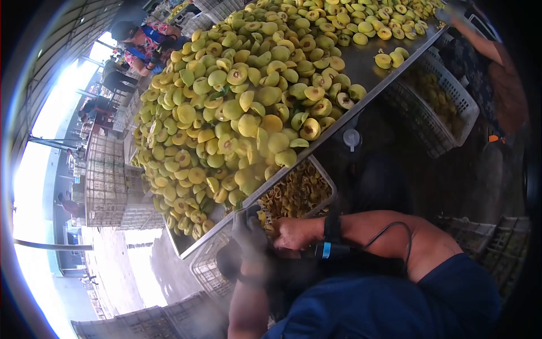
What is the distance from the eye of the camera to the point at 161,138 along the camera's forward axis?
0.518 m

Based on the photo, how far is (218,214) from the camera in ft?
1.948

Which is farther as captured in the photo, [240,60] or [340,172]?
[340,172]

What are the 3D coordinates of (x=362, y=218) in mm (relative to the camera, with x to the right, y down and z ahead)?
(181, 83, 308)

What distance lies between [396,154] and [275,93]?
68.5 centimetres

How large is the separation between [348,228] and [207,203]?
478mm

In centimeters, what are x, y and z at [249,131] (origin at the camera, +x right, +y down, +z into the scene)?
(-6.2, -11.9, 44.4)

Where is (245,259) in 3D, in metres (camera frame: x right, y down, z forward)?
(-0.067, 0.206, 0.394)

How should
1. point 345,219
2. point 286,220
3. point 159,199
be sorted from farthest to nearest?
point 159,199
point 286,220
point 345,219

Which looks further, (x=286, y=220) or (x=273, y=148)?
(x=273, y=148)

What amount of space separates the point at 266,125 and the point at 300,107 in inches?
4.61

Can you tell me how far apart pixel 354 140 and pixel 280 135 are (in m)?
0.339

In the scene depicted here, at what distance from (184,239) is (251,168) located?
0.438 meters

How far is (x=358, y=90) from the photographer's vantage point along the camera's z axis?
424 millimetres

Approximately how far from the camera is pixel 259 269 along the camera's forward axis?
1.302 ft

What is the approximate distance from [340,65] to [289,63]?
178 millimetres

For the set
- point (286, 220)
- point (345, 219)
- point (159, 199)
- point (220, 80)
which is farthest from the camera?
point (159, 199)

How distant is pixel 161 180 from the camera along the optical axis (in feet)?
1.850

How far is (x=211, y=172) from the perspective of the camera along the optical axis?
58.2cm

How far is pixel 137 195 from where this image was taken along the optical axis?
2.829 feet

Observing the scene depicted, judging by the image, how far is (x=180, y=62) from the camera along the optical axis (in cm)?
48.2

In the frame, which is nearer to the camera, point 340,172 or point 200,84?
point 200,84

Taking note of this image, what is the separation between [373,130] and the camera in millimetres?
747
